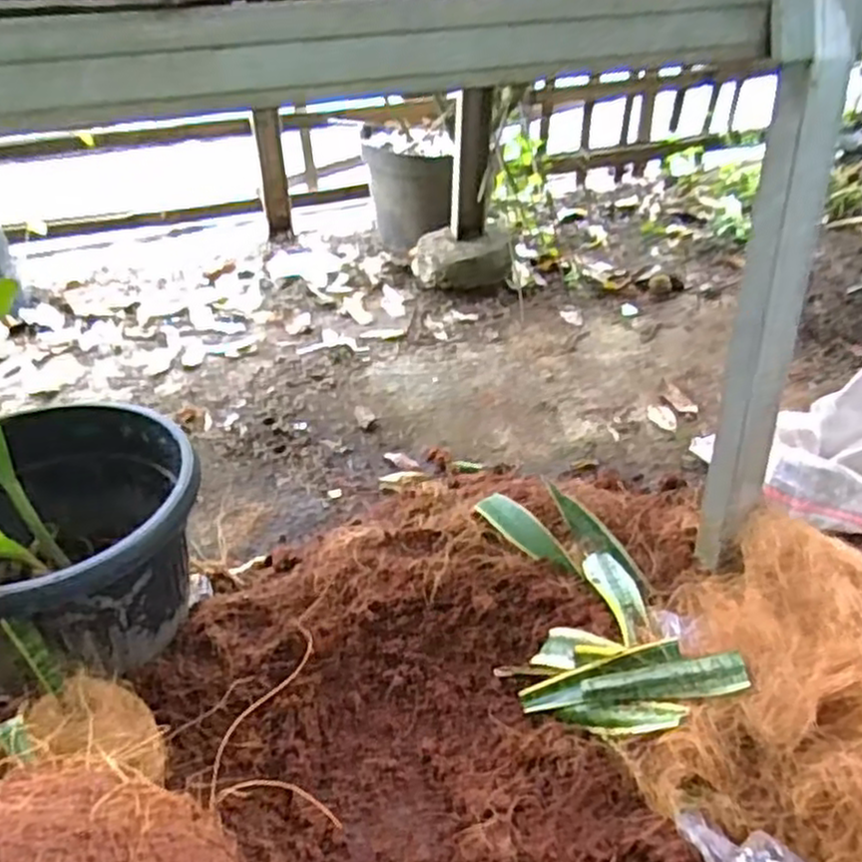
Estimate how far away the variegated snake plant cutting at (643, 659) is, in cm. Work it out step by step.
Edges: (474, 505), (688, 711)
True size ≈ 36.7 cm
Apparent size = √((688 − 474)² + (711 − 505)²) = 297 px
Focal length ≈ 780 px
Depth = focal length × true size / apparent size = 780 × 36.7 / 297 = 96.4 cm
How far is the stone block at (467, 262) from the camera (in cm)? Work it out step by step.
Edges: (410, 262), (512, 257)
True size ≈ 23.5 cm
Apparent size = √((512 − 410)² + (262 − 257)²) = 102 px
Depth = focal length × true size / apparent size = 780 × 23.5 / 102 = 179.7 cm
